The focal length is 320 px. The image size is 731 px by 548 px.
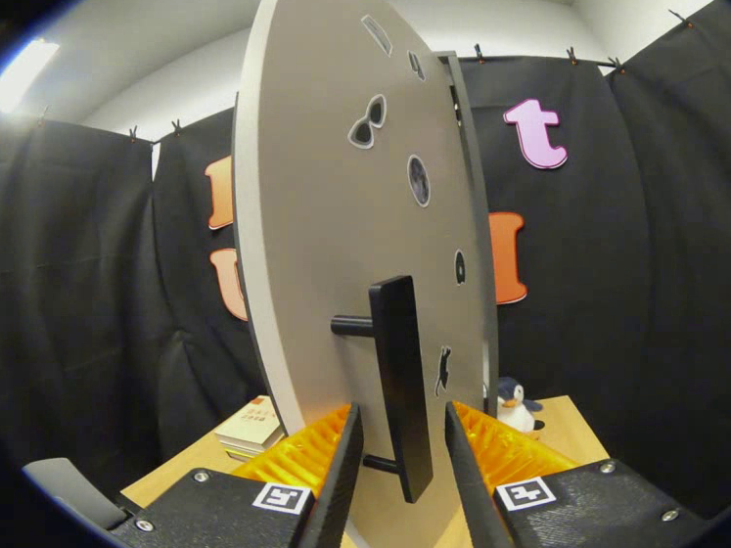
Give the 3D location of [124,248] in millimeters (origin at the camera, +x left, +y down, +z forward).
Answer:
(970, -116, 1015)

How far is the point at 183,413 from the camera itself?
1.045 m

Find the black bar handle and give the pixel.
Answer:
[401,388]

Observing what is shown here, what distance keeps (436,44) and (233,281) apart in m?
1.290

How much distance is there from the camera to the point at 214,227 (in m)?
1.049

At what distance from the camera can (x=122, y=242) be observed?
1.006m

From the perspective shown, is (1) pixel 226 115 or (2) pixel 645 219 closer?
(2) pixel 645 219

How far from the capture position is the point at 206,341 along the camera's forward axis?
1.120 meters

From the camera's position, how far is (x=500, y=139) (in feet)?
2.981

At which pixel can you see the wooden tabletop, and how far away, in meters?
(566, 437), 0.601 meters

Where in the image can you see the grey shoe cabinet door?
[330, 233]

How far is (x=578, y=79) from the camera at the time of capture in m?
0.771

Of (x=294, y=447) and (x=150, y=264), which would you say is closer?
(x=294, y=447)

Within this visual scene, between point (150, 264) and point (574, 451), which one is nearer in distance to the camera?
point (574, 451)

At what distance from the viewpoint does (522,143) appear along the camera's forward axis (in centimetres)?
88.6

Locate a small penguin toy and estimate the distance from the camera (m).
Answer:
[516,402], 0.717 m

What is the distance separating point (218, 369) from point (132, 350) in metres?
0.373

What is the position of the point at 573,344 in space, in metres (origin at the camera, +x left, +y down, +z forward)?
(-0.688, 0.275, 0.883)

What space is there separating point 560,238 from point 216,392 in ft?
4.691

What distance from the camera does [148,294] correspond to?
1.075 metres

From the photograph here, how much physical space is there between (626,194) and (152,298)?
1.803 metres
